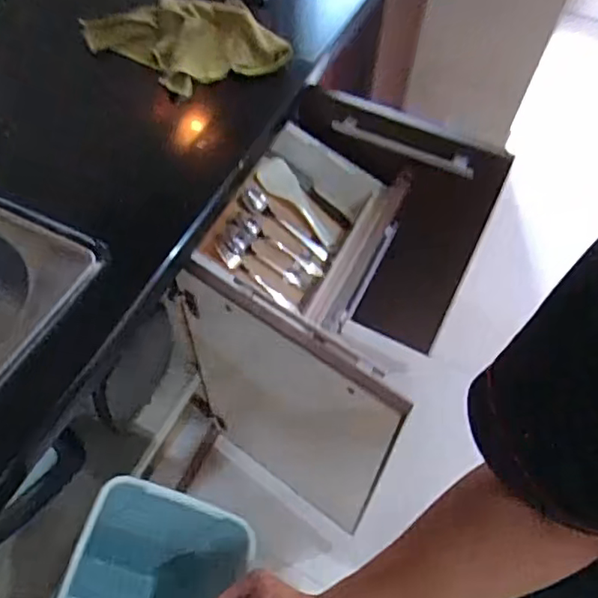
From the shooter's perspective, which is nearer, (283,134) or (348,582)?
(348,582)

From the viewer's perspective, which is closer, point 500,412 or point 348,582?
point 500,412

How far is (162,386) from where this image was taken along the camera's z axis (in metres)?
1.099

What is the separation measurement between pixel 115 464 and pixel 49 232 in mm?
478

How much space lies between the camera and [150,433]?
1.060 metres

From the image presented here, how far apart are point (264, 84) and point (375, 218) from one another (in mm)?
284

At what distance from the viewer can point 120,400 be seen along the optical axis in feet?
3.419

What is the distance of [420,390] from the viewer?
1.557 meters

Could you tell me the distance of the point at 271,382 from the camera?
952 millimetres

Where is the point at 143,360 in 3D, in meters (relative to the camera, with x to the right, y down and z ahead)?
(-0.284, 0.112, 1.074)

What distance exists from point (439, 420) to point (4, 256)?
1153mm

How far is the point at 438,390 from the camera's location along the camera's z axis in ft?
5.128

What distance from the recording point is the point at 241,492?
4.530ft

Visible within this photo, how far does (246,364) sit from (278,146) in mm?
377

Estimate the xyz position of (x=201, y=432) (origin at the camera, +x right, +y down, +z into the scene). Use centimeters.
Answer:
(-21.7, 29.6, 133.1)

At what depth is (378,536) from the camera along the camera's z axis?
141.8cm

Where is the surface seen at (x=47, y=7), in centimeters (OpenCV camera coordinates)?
(-50.3, -58.5, 113.5)

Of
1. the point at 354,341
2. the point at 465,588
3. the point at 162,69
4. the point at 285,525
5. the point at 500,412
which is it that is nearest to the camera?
the point at 500,412

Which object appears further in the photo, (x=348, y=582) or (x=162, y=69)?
(x=162, y=69)

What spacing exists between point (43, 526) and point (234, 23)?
2.871 ft

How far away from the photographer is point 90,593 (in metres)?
0.779

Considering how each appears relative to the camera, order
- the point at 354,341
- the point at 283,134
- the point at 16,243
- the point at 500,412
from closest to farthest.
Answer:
the point at 500,412
the point at 16,243
the point at 283,134
the point at 354,341

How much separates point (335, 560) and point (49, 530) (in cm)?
66.1
